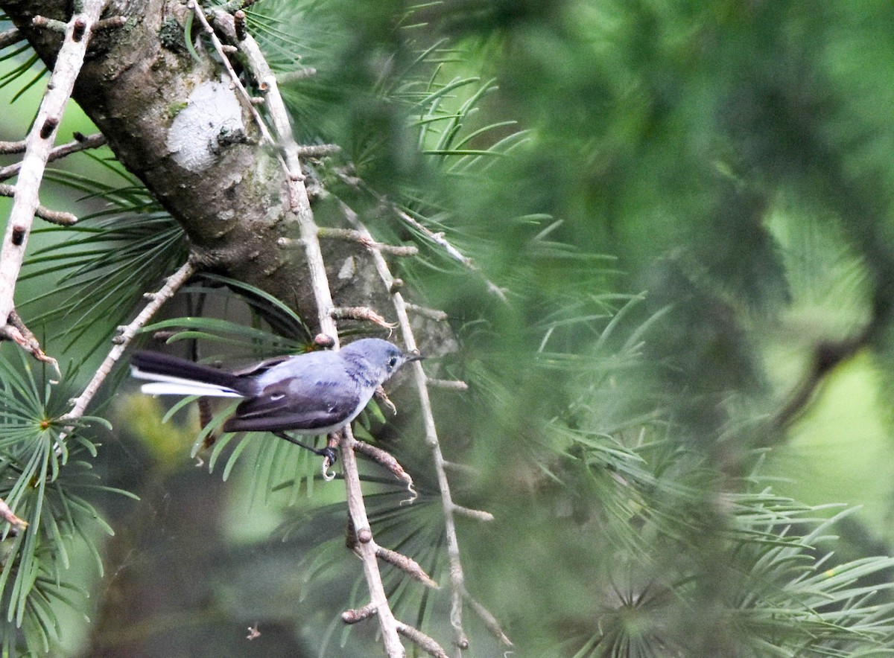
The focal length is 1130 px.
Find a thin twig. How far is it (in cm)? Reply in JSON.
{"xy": [430, 442], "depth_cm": 37.8}
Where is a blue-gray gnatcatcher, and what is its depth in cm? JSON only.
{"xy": [283, 386], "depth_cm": 44.4}
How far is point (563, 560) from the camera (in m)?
0.358
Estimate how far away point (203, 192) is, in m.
0.415
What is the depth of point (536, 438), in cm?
37.5
